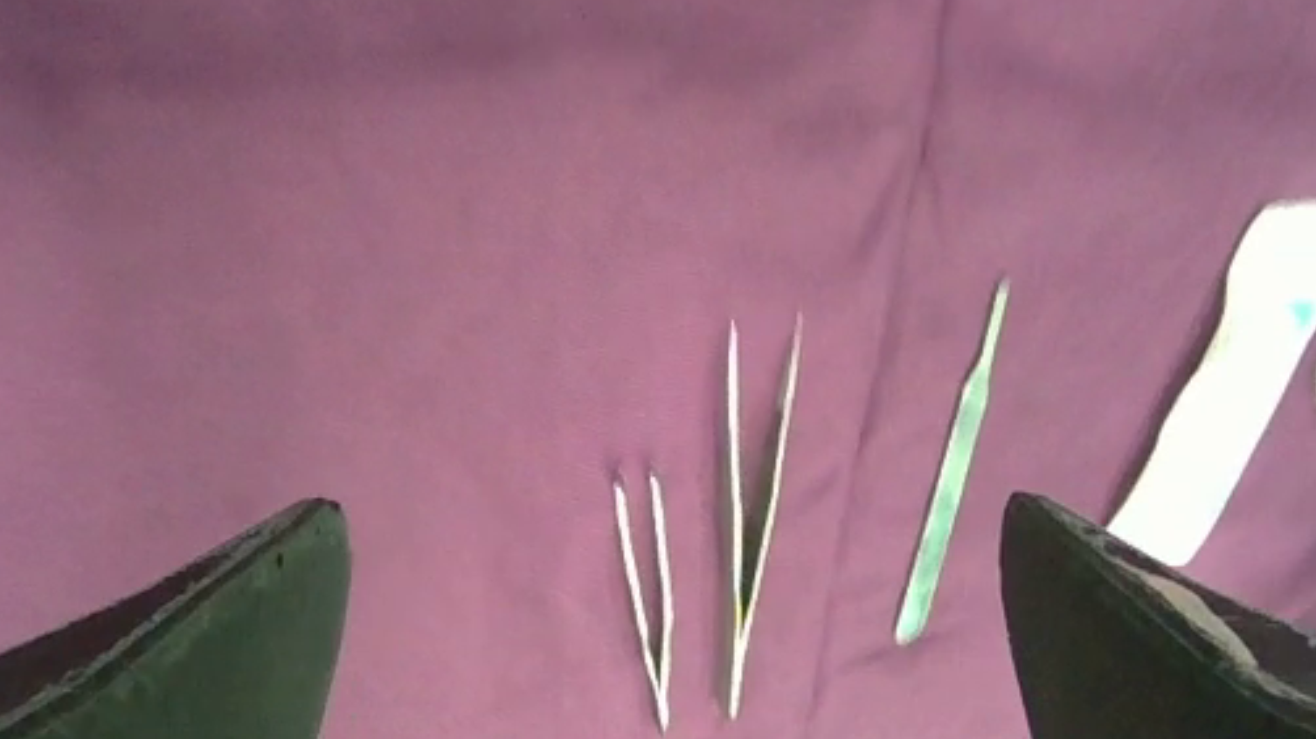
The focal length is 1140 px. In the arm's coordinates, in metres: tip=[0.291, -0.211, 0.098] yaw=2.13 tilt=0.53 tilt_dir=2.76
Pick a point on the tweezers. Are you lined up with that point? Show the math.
Tweezers: at (745, 554)
Going straight down, the gripper lands at: (471, 244)
Offset right in the picture ≈ 0.064 m
Offset up in the picture ≈ -0.105 m
Picture right, in the arm's axes = (cos(yaw), sin(yaw)) = (cos(2.13), sin(2.13)) = (-0.531, 0.848)
Picture up, in the arm's axes = (-sin(yaw), cos(yaw)) = (-0.848, -0.531)
Move = offset right × picture right + offset up × picture up = 0.064 × (-0.531, 0.848) + (-0.105) × (-0.848, -0.531) = (0.055, 0.110) m
New position = tip + move = (0.291, -0.211) + (0.055, 0.110) = (0.346, -0.101) m
Distance to move = √(0.055² + 0.110²) = 0.123 m
Lined up (within 0.02 m)? 0.123 ≥ 0.02, so no
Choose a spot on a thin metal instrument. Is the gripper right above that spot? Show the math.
Thin metal instrument: at (947, 493)
Going straight down, the gripper lands at: (471, 244)
Offset right in the picture ≈ 0.129 m
Offset up in the picture ≈ -0.108 m
Picture right, in the arm's axes = (cos(yaw), sin(yaw)) = (cos(2.13), sin(2.13)) = (-0.531, 0.848)
Picture up, in the arm's axes = (-sin(yaw), cos(yaw)) = (-0.848, -0.531)
Move = offset right × picture right + offset up × picture up = 0.129 × (-0.531, 0.848) + (-0.108) × (-0.848, -0.531) = (0.023, 0.167) m
New position = tip + move = (0.291, -0.211) + (0.023, 0.167) = (0.314, -0.044) m
Distance to move = √(0.023² + 0.167²) = 0.169 m
Lined up (within 0.02 m)? 0.169 ≥ 0.02, so no
